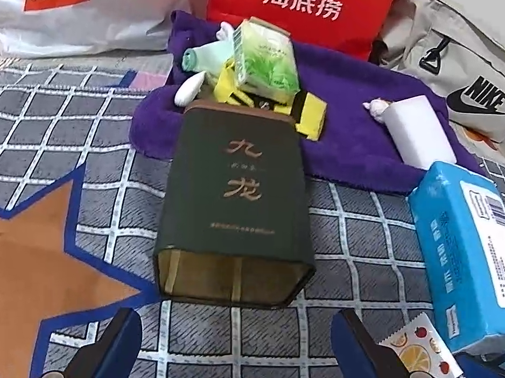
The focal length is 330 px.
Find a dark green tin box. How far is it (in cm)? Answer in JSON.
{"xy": [236, 199], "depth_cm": 16.7}
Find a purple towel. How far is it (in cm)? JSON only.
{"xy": [349, 113], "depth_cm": 34.9}
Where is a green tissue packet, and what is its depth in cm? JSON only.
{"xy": [266, 65], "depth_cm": 26.3}
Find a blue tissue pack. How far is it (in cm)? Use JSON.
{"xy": [476, 252], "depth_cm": 19.2}
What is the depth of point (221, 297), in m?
0.193
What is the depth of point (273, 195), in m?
0.174
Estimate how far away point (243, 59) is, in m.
0.253
